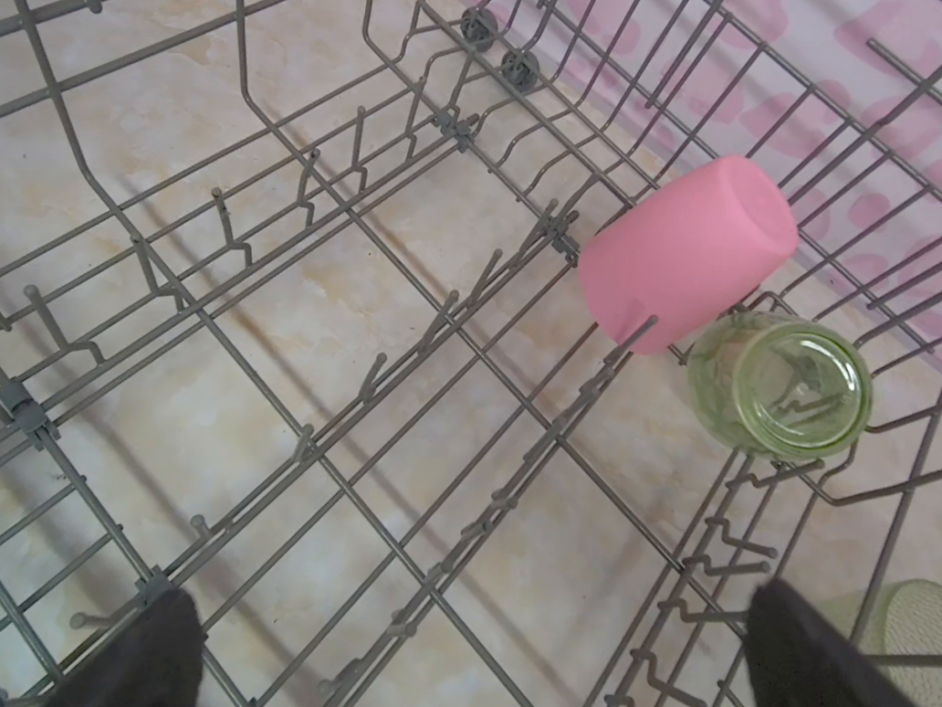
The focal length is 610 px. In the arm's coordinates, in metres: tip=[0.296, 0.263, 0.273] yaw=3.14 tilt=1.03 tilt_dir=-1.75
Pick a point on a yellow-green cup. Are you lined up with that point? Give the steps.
Yellow-green cup: at (779, 385)
Going straight down, the gripper lands at: (321, 655)
Offset right in the image ≈ 0.209 m
Offset up in the image ≈ 0.109 m
Image right, in the arm's axes = (cos(yaw), sin(yaw)) = (cos(3.14), sin(3.14)) = (-1.000, 0.002)
Image up, in the arm's axes = (-sin(yaw), cos(yaw)) = (-0.002, -1.000)
Move = offset right * image right + offset up * image up = 0.209 * (-1.000, 0.002) + 0.109 * (-0.002, -1.000) = (-0.209, -0.109) m
Target = tip + move = (0.296, 0.263) + (-0.209, -0.109) = (0.087, 0.154) m
Distance to move = sqrt((-0.209)^2 + (-0.109)^2) = 0.236 m
Lined up (within 0.02 m)? 0.236 >= 0.02, so no
